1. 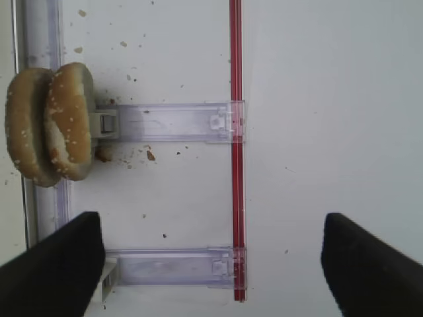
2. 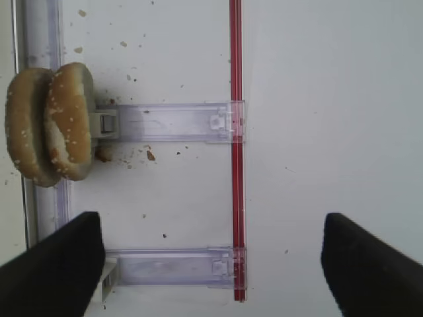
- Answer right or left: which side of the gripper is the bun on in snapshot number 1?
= left
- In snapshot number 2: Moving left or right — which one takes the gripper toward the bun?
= left
